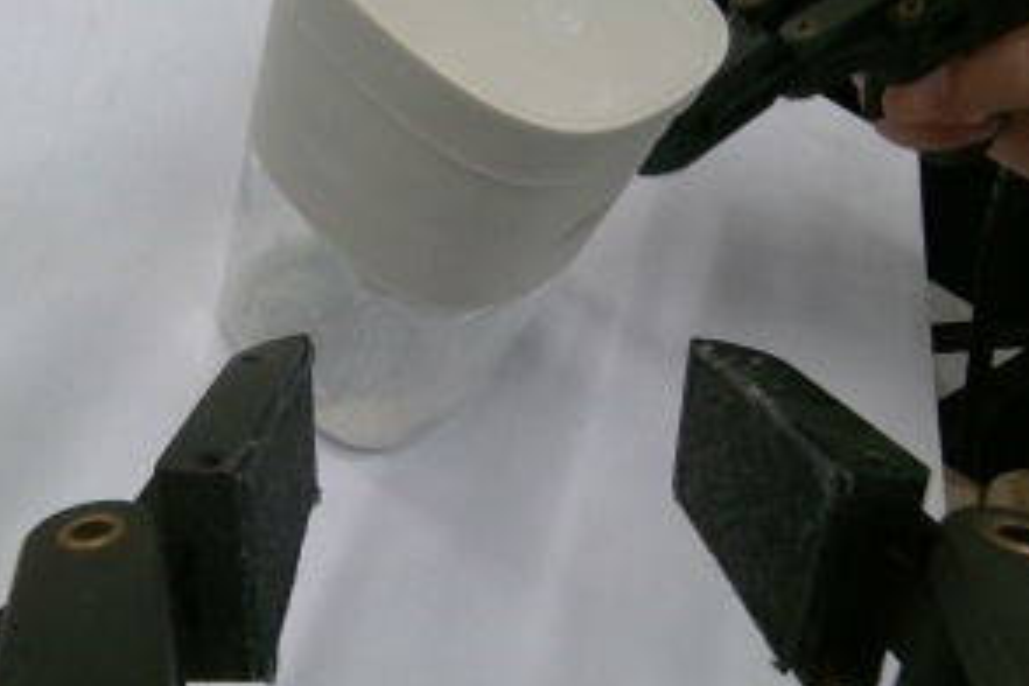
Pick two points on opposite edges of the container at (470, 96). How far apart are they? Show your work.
Physical span: about 7.4 cm
Edges: (270, 29), (574, 254)
Span in the image = sqrt((574 - 270)^2 + (254 - 29)^2) = 378 px
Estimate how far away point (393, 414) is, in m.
0.201
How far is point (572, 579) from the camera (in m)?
0.209
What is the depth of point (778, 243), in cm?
32.5
